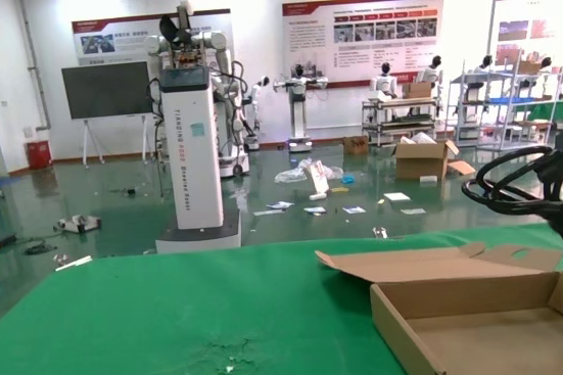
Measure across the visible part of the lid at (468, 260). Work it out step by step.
Real span ≈ 33.2 cm
Opposite edges: (333, 268), (561, 255)
Apparent span = √((561 - 333)² + (268 - 255)²) = 228 px
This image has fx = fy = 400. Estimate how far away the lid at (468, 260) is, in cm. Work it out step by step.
Depth = focal length · real span / apparent span = 400 · 33.2 / 228 = 58.2 cm
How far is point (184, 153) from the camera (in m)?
2.258
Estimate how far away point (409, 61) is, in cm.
590.6
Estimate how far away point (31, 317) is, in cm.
60.7
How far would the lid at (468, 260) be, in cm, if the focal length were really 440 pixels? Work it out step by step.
Depth = focal length · real span / apparent span = 440 · 33.2 / 228 = 64.1 cm
